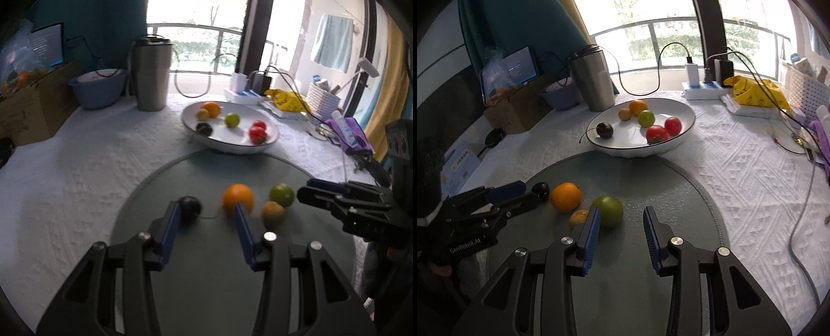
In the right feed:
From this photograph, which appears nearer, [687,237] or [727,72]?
[687,237]

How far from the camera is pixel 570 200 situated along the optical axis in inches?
6.50

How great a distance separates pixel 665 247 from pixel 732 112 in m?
0.274

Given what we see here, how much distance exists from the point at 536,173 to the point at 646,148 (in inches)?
7.92

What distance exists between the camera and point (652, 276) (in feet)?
0.357

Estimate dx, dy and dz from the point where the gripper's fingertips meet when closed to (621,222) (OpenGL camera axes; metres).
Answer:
(-0.001, -0.017, -0.026)

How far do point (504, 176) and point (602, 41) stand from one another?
1.999 meters

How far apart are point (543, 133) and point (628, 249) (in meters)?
0.362

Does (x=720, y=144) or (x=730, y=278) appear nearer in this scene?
(x=730, y=278)

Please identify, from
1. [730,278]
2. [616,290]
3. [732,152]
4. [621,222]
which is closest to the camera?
[730,278]

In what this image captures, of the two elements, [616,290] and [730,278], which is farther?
[616,290]

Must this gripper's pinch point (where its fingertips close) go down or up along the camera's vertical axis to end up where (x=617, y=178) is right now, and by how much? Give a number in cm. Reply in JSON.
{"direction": "up", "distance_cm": 2.5}

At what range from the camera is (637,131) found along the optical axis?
0.257 m

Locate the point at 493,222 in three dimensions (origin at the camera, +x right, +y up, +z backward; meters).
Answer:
(-0.110, -0.045, -0.098)

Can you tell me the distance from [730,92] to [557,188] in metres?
0.389

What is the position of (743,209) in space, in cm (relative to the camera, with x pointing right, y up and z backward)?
(12.4, -4.1, -12.3)

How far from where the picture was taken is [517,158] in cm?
32.3

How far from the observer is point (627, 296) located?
0.327ft

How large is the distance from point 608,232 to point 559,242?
8.4 centimetres

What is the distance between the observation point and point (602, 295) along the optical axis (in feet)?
0.340

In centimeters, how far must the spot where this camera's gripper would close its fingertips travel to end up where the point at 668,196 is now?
5.9

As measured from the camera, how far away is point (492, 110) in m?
0.393

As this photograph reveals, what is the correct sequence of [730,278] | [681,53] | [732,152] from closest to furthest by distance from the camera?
[730,278]
[732,152]
[681,53]

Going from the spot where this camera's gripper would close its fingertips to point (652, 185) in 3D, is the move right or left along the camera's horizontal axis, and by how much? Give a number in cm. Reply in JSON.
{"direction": "right", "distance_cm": 3.5}

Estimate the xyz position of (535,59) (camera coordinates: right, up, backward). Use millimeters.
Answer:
(-322, 413, -426)

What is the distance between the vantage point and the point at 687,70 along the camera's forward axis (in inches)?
11.88

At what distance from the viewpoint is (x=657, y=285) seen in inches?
3.99
